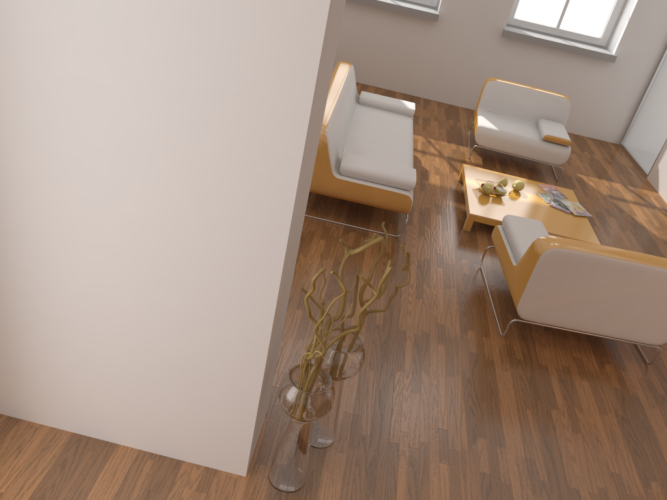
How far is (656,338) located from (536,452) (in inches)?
44.9

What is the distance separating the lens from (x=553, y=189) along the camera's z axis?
5054 mm

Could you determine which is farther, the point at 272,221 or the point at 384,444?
the point at 384,444

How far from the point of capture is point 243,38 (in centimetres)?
141

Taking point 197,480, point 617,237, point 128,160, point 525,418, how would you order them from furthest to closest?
point 617,237, point 525,418, point 197,480, point 128,160

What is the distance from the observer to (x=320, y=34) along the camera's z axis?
54.3 inches

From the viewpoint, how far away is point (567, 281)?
307 centimetres

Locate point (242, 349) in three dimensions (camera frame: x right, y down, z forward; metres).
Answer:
(-0.30, 0.33, 1.92)

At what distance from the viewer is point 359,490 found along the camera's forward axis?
2.29 meters

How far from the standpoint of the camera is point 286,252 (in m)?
1.73

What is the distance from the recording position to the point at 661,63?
6.67 m

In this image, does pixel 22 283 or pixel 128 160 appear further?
pixel 22 283

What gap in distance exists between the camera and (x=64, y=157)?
1.65 m

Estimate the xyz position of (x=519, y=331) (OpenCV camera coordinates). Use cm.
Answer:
(110, 48, 342)

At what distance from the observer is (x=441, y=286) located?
3.67m

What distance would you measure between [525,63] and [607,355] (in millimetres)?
4617

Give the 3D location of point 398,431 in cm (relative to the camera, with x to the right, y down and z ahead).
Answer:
(29, 81, 258)

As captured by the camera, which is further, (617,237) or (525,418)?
(617,237)

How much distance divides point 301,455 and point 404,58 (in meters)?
5.96

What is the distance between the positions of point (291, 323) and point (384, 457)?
91 centimetres

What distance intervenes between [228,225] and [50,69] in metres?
0.62

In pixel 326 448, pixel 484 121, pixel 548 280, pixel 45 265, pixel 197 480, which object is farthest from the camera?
pixel 484 121

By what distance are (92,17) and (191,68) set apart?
27 centimetres
